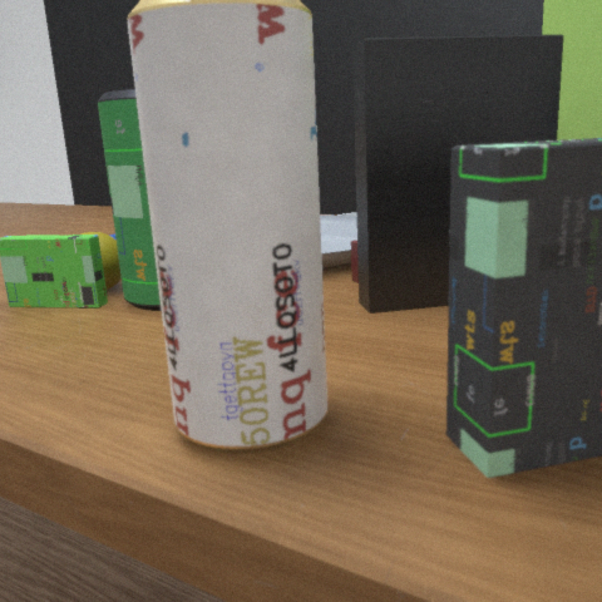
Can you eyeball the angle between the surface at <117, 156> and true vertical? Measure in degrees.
0°

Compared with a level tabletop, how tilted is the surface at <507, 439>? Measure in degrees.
90°

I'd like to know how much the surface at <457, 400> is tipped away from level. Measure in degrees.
90°

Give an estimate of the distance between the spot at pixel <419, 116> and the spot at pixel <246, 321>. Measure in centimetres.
17.8 centimeters

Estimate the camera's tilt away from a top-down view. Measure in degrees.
74°

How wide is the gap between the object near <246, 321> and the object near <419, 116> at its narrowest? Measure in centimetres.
10.4 centimeters

